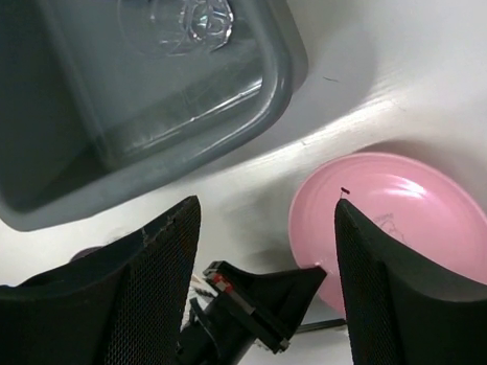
Question: On which side, left or right, of the fingers is the pink plate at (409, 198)?
Answer: right

Question: How far ahead of your fingertips is the pink plate, counting only the way the gripper faces, in centimeters? Don't use digits.
Answer: fourteen centimetres

